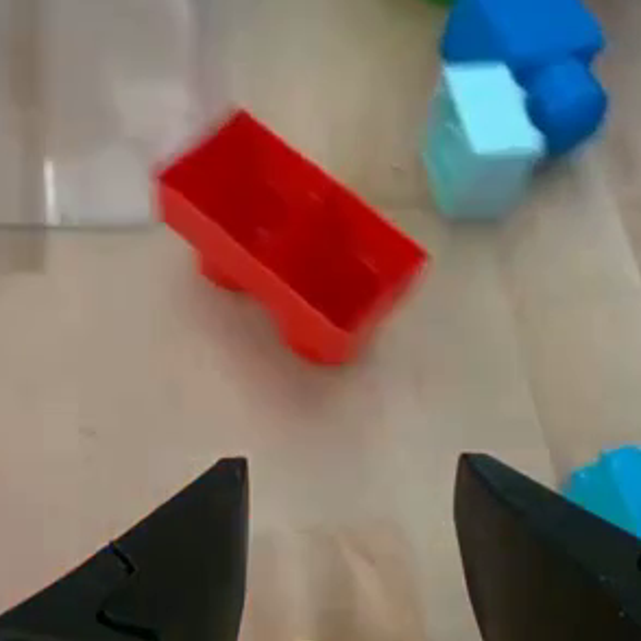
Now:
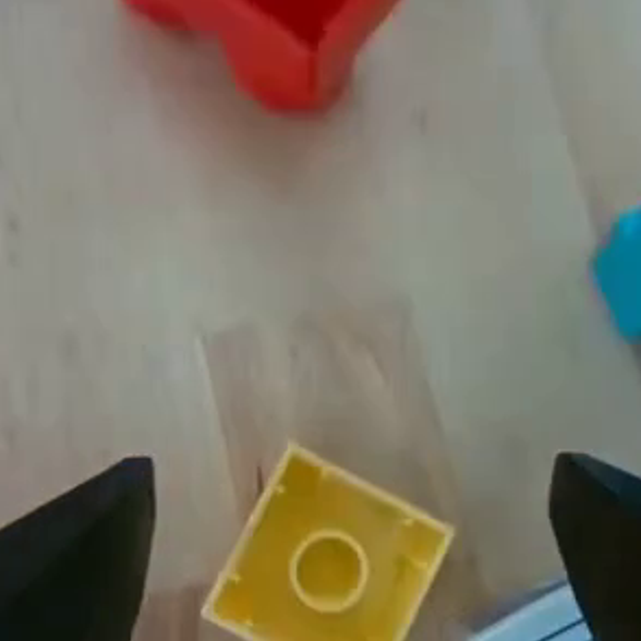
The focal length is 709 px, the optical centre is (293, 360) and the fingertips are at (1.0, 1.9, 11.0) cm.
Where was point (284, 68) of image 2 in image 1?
[322, 342]
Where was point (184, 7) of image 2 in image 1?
[250, 288]
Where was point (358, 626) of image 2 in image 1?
out of view
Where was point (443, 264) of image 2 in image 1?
[433, 496]
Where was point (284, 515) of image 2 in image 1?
out of view
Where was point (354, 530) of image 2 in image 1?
out of view
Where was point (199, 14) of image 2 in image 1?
[262, 295]
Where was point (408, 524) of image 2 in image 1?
out of view
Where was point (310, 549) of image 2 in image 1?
out of view
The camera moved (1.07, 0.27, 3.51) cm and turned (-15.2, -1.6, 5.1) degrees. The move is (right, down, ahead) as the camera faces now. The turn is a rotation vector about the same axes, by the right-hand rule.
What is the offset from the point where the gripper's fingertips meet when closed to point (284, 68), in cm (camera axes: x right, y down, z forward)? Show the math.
Same point in image 1: (322, 342)
Lens distortion: small
Corrected for the turn = (322, 342) rotated by (15.2, 1.6, -5.1) degrees = (333, 144)
Parallax in y = 144 - 68 = 76 px
Pixels from centre = 144 - 360 = -216 px
Depth = (focal length · move down - pixels from centre · move ahead) / parallax = (709 · 0.27 - (-216) · 3.51) / 76 = (191.43 - (-758.16)) / 76 = 949.59 / 76 = 12.5 cm
Right of the camera = (x - centre x) · depth / focal length = (284 - 293) · 12.5 / 709 = -0.2 cm
Down from the camera = (y - centre y) · depth / focal length = (68 - 360) · 12.5 / 709 = -5.1 cm
Offset = (right, down, depth) - fingertips = (-0.2, -5.1, 12.5) - (1.0, 1.9, 11.0) = (-1.2, -7.0, 1.5) cm
Between the fingers? no
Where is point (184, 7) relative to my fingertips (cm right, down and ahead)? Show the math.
Same point in image 1: (250, 288)
Lens distortion: small
Corrected for the turn = (250, 288) rotated by (15.2, 1.6, -5.1) degrees = (252, 92)
Parallax in y = 92 - 7 = 85 px
Pixels from centre = 92 - 360 = -268 px
Depth = (focal length · move down - pixels from centre · move ahead) / parallax = (709 · 0.27 - (-268) · 3.51) / 85 = (191.43 - (-940.68)) / 85 = 1132.11 / 85 = 13.3 cm
Right of the camera = (x - centre x) · depth / focal length = (184 - 293) · 13.3 / 709 = -2.0 cm
Down from the camera = (y - centre y) · depth / focal length = (7 - 360) · 13.3 / 709 = -6.6 cm
Offset = (right, down, depth) - fingertips = (-2.0, -6.6, 13.3) - (1.0, 1.9, 11.0) = (-3.0, -8.5, 2.3) cm
Between the fingers? no
